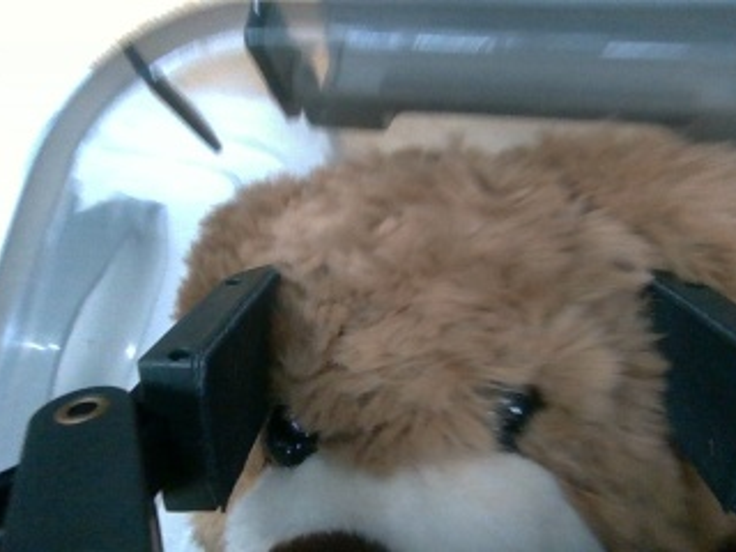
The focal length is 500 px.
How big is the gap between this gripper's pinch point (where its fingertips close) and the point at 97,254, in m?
0.185

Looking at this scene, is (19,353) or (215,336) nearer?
(215,336)

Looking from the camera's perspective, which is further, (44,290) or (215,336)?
(44,290)

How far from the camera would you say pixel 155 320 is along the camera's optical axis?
0.720 ft

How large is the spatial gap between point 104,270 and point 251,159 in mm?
82

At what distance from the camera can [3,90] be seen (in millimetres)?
266

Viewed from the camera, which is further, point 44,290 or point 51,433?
point 44,290

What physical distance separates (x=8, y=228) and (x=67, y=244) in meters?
0.034

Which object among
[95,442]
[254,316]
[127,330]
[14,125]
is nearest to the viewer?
[95,442]

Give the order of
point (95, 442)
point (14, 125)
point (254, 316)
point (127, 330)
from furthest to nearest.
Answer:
point (14, 125)
point (127, 330)
point (254, 316)
point (95, 442)

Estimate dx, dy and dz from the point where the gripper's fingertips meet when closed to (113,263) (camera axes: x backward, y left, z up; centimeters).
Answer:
(-11.9, 13.0, 1.2)

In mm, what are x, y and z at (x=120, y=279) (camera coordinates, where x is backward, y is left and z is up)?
(-228, 108, -1)

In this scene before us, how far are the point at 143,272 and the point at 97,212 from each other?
40mm

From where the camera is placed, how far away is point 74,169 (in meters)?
0.246

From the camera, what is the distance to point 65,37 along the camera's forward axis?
265mm

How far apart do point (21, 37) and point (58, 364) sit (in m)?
0.173

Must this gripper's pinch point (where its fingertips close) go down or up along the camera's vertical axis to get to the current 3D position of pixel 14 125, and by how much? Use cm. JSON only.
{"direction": "up", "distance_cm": 8.1}

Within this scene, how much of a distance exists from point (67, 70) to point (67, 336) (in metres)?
0.135

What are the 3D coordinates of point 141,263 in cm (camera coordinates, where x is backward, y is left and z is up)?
(-22.8, 9.9, 0.6)

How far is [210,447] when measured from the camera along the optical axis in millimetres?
72

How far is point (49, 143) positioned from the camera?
0.824 ft

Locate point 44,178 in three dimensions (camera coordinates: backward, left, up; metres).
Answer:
(-0.247, 0.153, 0.046)

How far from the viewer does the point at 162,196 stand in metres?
0.233

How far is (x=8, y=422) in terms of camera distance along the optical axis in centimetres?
22.4

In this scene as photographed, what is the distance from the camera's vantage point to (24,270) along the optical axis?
0.239 meters

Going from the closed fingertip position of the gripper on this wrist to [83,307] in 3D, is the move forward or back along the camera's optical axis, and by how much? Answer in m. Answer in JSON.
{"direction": "forward", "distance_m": 0.117}
